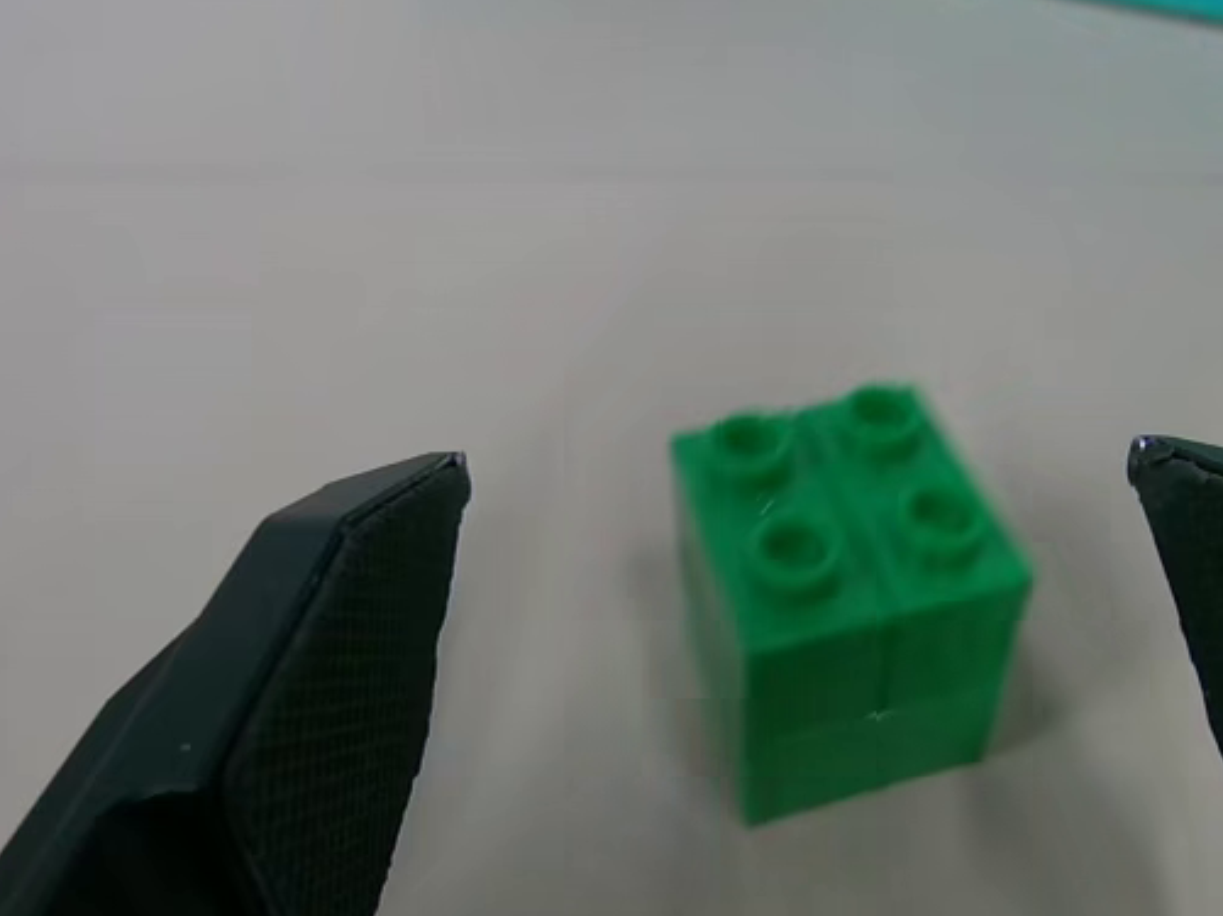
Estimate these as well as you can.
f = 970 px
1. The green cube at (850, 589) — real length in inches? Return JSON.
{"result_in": 1.9}
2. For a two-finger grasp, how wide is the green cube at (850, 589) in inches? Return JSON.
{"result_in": 1.3}
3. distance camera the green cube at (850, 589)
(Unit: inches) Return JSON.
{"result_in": 4.0}
